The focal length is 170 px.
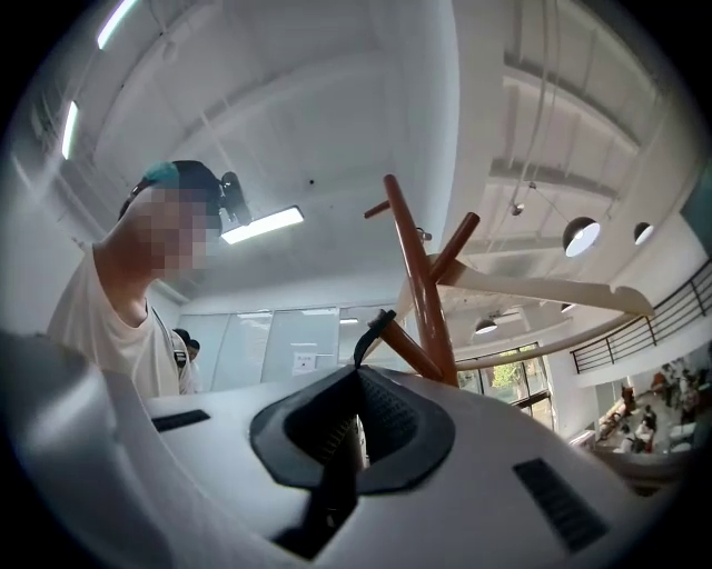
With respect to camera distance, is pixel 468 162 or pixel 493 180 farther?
pixel 493 180

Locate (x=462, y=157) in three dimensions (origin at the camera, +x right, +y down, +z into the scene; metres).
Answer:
(0.513, -0.618, 0.633)

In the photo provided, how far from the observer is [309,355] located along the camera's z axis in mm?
2165

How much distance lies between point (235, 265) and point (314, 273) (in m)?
1.82

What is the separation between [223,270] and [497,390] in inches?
319.44

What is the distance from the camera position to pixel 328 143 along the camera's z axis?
169.7 cm

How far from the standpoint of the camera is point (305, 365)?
82.29 inches

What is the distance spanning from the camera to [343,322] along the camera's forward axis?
2554 millimetres

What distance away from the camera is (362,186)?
222.3 centimetres

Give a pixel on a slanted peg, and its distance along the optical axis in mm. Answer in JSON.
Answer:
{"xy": [408, 349], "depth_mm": 131}

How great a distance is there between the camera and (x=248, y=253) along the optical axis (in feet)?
9.83

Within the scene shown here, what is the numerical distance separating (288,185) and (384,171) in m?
1.37

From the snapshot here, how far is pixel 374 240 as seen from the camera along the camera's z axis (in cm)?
298.1

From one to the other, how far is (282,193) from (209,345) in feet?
10.27

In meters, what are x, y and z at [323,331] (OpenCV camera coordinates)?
(-0.505, 0.717, 2.348)

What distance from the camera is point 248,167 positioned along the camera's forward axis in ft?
5.12

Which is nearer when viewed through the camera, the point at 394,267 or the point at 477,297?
the point at 394,267

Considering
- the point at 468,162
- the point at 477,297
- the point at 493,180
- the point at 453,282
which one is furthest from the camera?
the point at 477,297
